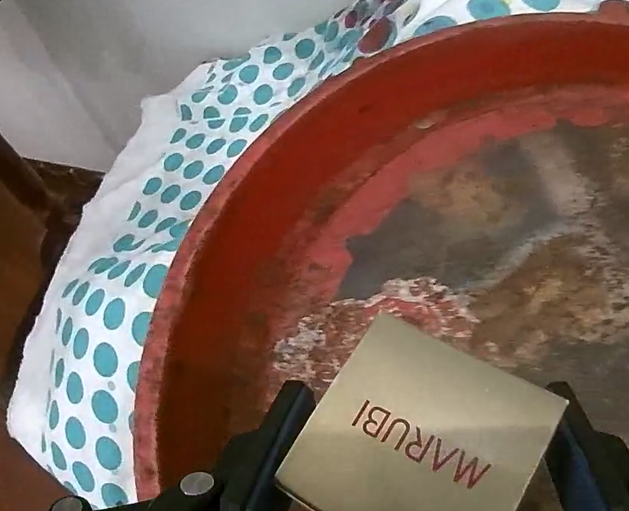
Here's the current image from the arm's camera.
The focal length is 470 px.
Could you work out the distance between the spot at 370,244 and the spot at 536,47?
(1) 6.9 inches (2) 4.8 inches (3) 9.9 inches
2
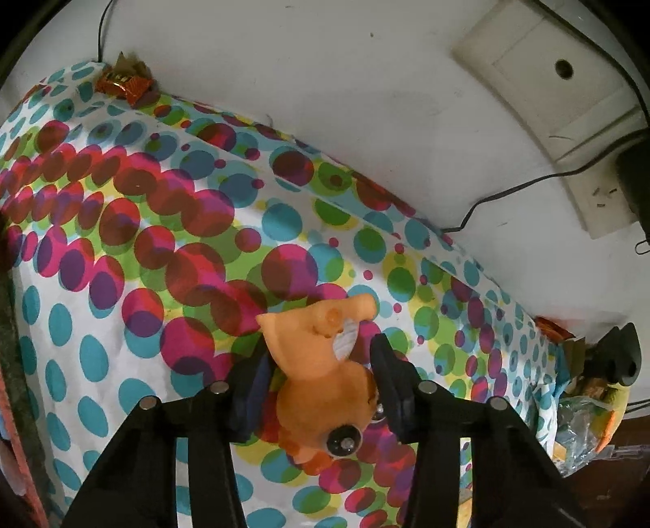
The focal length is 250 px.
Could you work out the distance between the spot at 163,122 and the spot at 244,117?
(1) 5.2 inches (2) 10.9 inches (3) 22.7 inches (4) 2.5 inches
4
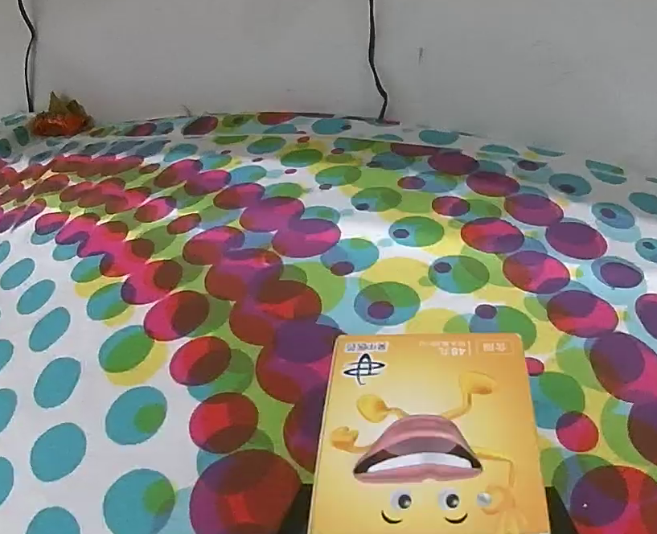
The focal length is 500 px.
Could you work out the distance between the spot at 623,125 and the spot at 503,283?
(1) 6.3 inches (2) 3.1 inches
1
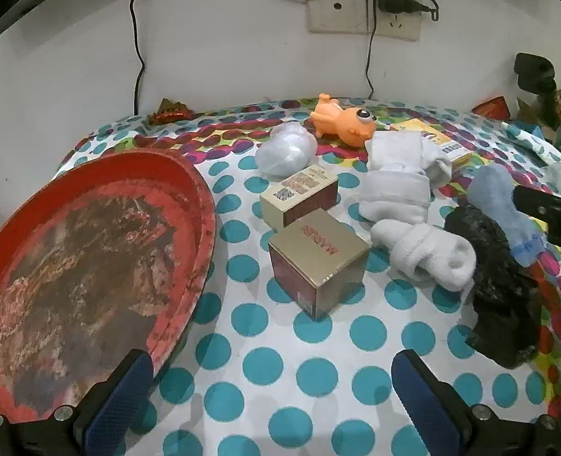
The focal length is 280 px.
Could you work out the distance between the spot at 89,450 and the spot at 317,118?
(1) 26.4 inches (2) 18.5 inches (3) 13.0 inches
3
